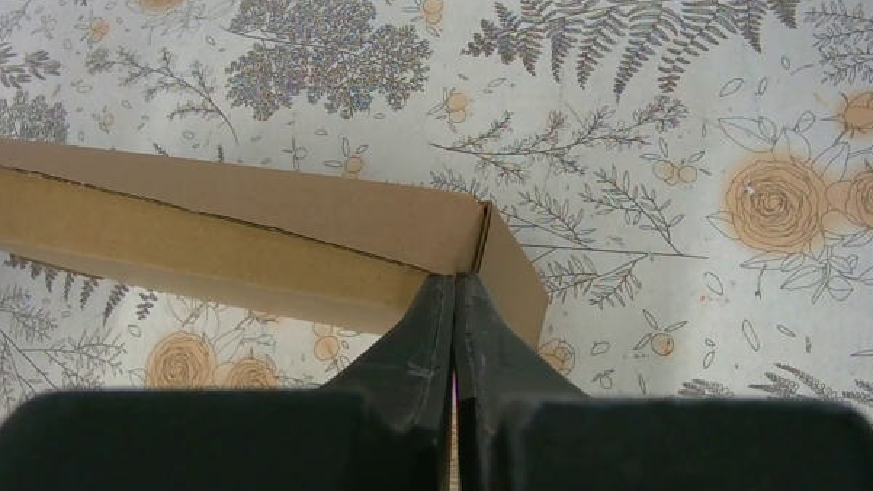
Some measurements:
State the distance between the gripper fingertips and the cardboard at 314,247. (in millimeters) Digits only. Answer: 39
